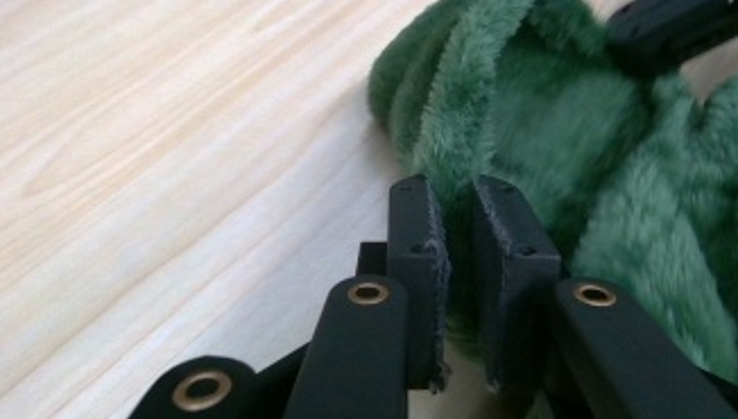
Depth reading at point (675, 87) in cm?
About 16.6 cm.
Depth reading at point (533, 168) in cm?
About 15.6 cm.
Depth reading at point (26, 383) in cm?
About 14.1 cm.
